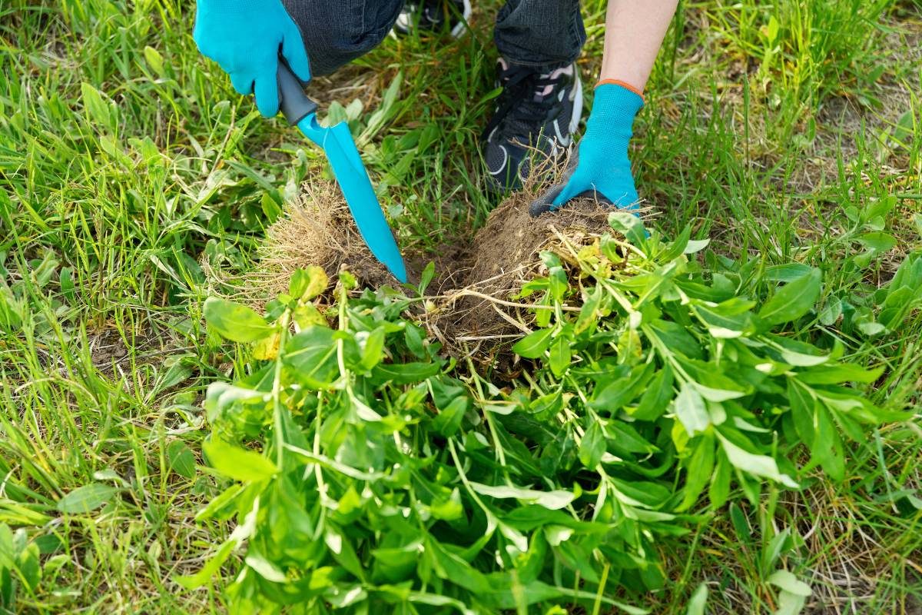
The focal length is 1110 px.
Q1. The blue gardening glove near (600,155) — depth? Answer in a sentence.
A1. The blue gardening glove near (600,155) is at a depth of 1.28 m.

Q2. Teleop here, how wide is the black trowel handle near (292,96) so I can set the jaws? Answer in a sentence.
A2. For the black trowel handle near (292,96), the width is 0.03 m.

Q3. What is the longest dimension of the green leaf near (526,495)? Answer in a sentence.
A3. The estimated length of the green leaf near (526,495) is 0.09 m.

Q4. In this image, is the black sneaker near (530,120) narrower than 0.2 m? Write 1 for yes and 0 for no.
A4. 1

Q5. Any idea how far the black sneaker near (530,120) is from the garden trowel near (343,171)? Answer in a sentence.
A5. A straight line from the black sneaker near (530,120) to the garden trowel near (343,171) would be 0.34 m long.

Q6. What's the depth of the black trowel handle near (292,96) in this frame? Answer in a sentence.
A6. Relative to the camera, the black trowel handle near (292,96) sits at a depth of 1.26 m.

